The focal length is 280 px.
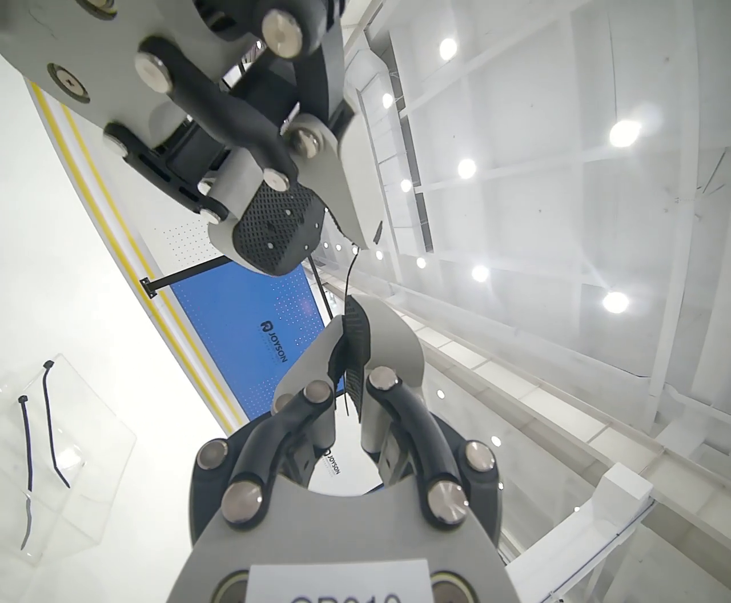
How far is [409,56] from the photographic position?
422.2 centimetres

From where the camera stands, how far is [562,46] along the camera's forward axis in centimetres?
281.1

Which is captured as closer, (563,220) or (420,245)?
(563,220)

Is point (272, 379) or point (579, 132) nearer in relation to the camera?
point (272, 379)

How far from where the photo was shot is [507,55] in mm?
3291

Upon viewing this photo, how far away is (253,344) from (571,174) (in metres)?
4.10

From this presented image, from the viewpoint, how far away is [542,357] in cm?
417.0

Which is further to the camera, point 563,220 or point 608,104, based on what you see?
point 563,220

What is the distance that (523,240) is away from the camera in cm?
395.8

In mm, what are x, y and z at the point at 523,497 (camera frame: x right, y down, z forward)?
(2903, 3247, 4525)

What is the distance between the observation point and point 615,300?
126.25 inches

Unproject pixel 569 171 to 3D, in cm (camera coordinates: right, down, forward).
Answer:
(269.1, -164.1, 321.7)

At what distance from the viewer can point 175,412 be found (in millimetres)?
394

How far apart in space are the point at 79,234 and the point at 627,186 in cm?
434.1

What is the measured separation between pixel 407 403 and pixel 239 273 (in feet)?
7.09

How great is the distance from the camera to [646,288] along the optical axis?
114.35 inches

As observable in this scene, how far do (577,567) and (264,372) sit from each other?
11.373 ft
